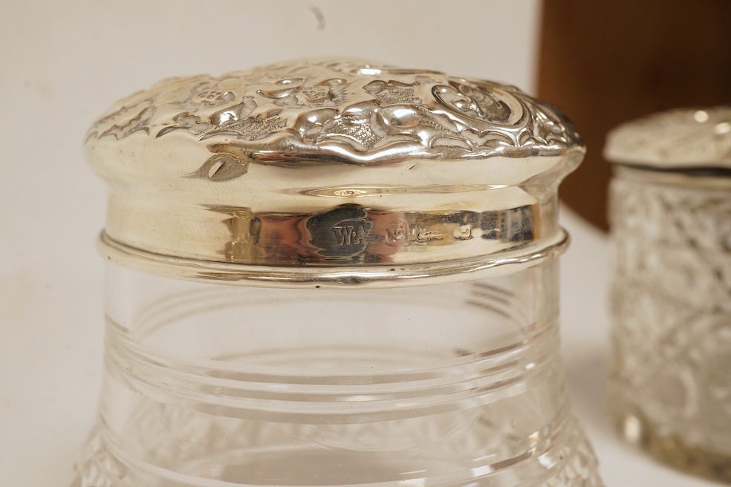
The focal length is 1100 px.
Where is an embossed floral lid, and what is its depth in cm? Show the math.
Position in the image: (330, 174)
Edges: (100, 174), (579, 159)
Apparent size = sqrt((579 - 100)^2 + (174 - 159)^2) = 479 px
True size: about 7.9 cm
Depth = focal length * true size / apparent size = 1100 * 7.9 / 479 = 18.1 cm
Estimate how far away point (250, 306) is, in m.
0.20
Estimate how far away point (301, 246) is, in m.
0.18
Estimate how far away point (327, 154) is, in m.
0.17
